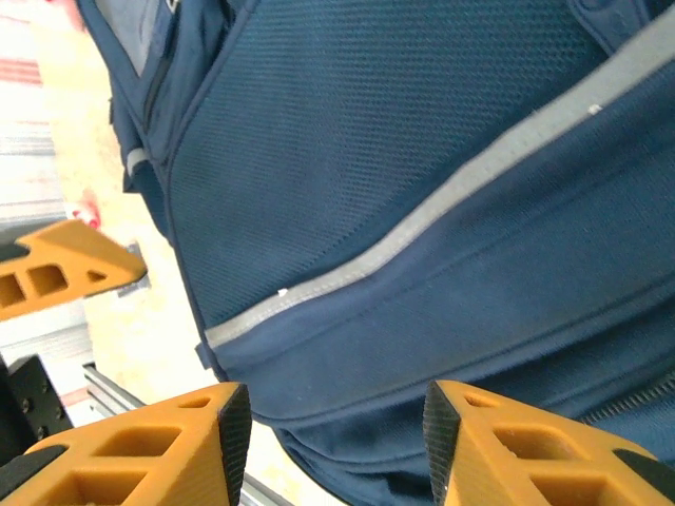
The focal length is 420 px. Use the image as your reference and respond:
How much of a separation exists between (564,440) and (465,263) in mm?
65

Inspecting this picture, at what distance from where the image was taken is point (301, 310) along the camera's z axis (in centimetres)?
16.3

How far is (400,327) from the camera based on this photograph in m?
0.142

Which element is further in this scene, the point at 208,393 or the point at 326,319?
the point at 326,319

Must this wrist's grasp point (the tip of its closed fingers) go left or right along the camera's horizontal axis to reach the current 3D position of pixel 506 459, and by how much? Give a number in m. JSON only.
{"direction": "right", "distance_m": 0.025}

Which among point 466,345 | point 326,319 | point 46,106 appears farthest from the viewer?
point 46,106

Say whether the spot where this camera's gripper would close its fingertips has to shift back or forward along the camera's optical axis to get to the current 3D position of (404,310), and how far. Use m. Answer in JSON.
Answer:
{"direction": "forward", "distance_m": 0.047}

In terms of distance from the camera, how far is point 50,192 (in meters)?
0.640

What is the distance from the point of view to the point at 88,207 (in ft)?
1.712

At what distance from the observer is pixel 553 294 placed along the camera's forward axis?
10.9cm

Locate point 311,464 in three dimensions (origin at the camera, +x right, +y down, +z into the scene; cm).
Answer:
(-1.1, 10.3, 19.8)

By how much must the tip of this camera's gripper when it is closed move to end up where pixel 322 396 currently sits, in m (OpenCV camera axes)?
(-0.006, 0.025, 0.074)

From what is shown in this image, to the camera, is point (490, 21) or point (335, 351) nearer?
point (490, 21)

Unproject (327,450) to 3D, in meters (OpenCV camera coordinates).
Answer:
(-0.003, 0.087, 0.179)

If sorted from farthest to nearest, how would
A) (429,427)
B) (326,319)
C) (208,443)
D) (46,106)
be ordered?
(46,106), (326,319), (429,427), (208,443)

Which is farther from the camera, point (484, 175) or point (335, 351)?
point (335, 351)

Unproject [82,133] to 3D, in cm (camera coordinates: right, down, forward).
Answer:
(-31.2, -14.5, 51.0)

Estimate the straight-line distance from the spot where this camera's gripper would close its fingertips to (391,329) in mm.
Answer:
55

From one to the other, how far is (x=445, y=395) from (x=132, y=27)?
27.8cm

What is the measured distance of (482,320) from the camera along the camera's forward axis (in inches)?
4.86

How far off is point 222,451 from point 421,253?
80 millimetres

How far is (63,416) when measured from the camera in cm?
20.5

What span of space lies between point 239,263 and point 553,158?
0.139 meters

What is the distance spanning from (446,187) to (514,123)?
0.024 metres

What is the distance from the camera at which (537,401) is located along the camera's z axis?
0.393ft

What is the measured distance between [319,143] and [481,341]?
0.088 m

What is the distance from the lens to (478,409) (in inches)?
2.96
